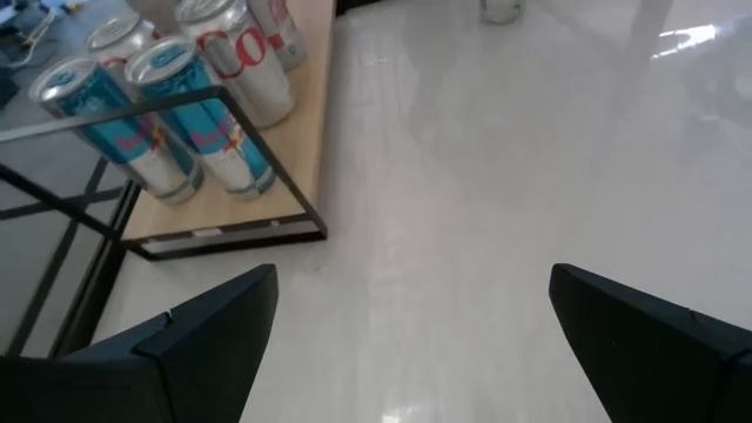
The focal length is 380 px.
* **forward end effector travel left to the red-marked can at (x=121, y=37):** 262 mm
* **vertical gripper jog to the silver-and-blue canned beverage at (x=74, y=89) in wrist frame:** up 48 mm
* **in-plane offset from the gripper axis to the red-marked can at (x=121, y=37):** left 235 mm; up 89 mm
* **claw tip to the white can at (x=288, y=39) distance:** 398 mm
